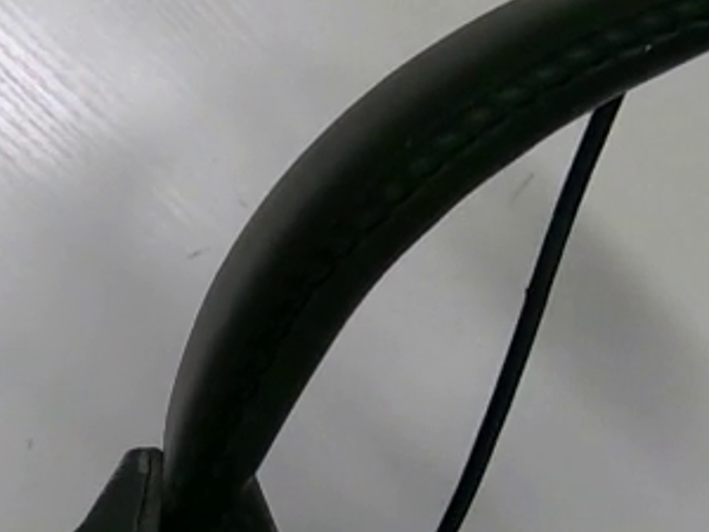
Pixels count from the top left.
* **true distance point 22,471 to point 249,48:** 0.183 meters
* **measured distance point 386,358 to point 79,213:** 0.134 meters
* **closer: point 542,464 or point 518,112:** Point 518,112
